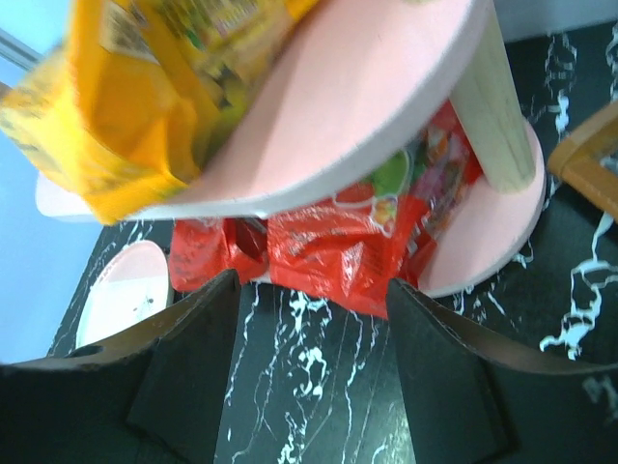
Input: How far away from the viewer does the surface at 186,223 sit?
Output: Roughly 36.1 cm from the viewpoint.
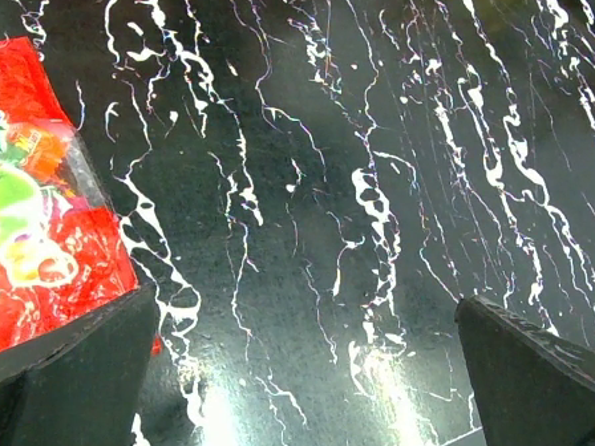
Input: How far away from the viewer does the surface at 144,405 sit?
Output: Roughly 28.4 cm from the viewpoint.
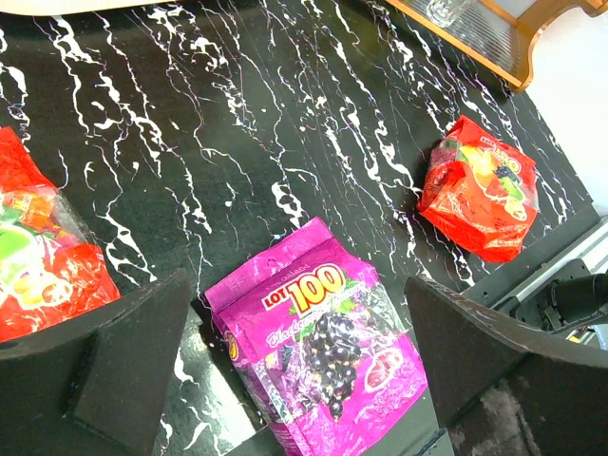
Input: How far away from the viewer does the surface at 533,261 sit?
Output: Roughly 53.7 cm from the viewpoint.
